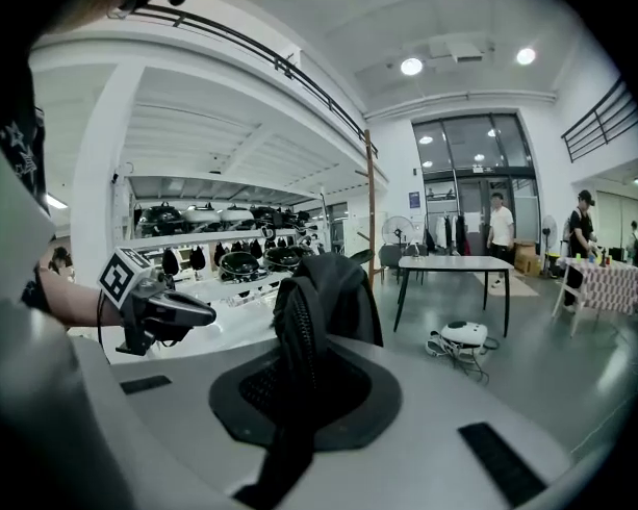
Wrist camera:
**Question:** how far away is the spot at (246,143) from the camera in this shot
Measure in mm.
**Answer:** about 1854 mm

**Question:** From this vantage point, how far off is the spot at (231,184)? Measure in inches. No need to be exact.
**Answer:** about 44 in

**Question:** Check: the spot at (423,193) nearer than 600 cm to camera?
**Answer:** yes

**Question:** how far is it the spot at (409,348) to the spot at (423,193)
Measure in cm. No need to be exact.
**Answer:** about 412 cm

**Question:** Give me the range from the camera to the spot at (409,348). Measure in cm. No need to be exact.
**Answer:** about 124 cm

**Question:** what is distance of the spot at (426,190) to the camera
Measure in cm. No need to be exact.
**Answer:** about 379 cm

